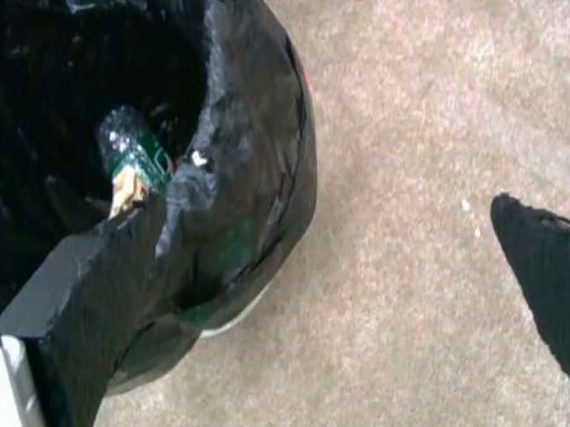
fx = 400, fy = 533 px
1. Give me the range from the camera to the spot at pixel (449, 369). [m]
0.437 meters
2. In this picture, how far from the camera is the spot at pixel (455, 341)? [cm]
44.7 centimeters
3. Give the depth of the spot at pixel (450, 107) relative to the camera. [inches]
21.4 inches
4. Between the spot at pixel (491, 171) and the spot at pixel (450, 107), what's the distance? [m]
0.087 meters
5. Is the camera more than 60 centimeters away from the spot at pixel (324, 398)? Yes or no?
no
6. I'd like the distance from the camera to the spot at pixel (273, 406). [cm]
45.4 centimeters
